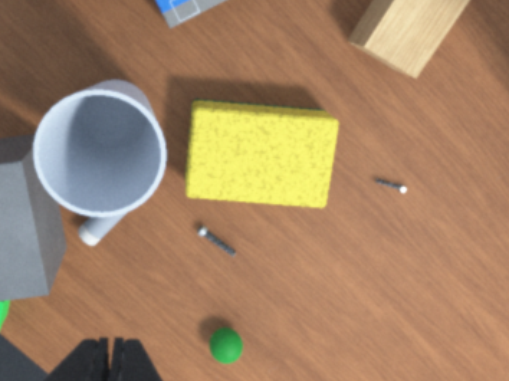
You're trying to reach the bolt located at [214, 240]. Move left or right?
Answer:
right
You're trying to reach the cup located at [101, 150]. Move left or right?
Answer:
left
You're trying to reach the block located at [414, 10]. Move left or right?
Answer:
right
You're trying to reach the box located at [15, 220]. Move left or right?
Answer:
left
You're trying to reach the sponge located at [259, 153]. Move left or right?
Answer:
right
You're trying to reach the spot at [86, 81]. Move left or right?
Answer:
left
